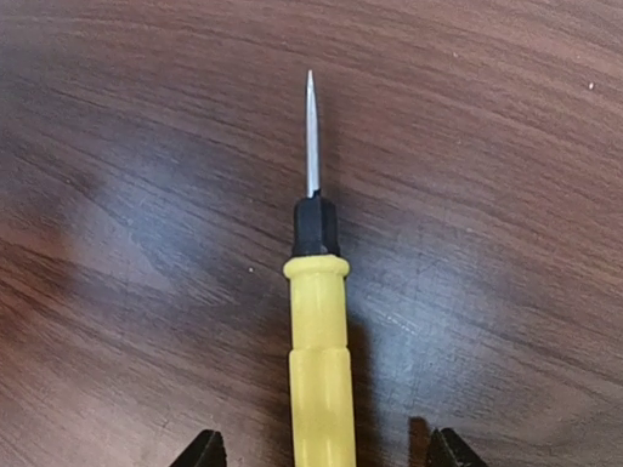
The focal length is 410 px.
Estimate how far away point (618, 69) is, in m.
0.143
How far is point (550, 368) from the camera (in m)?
0.114
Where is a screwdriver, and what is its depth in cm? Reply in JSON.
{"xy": [317, 271], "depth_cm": 11.2}
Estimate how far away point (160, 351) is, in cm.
12.7
